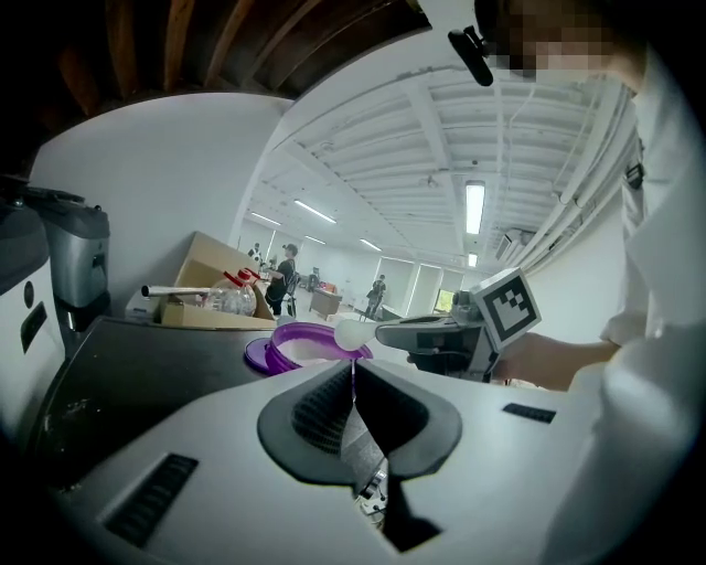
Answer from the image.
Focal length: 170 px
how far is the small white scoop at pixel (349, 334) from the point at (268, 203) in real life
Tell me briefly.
~15.7 ft
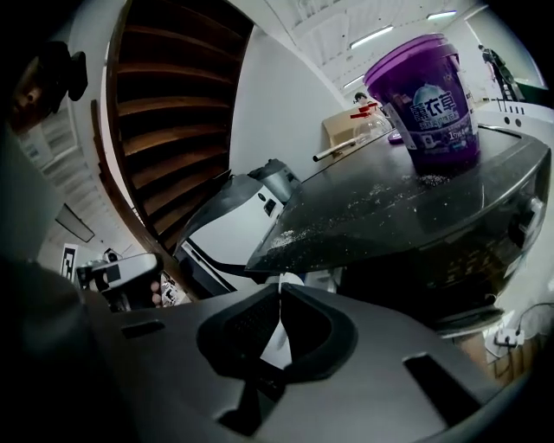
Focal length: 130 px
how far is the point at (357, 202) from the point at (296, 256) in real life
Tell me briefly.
~0.4 ft
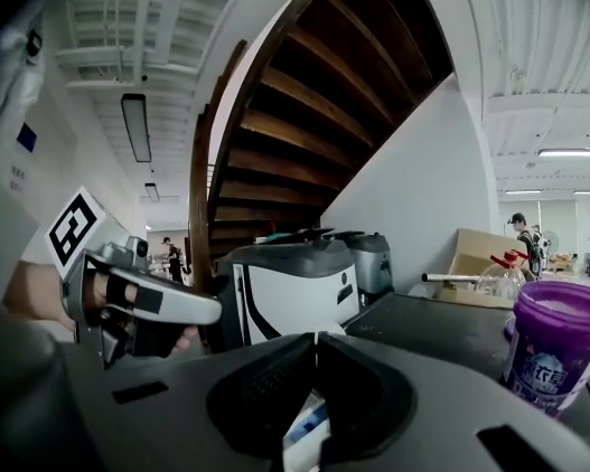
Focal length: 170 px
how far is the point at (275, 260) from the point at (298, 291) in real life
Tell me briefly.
~0.4 ft
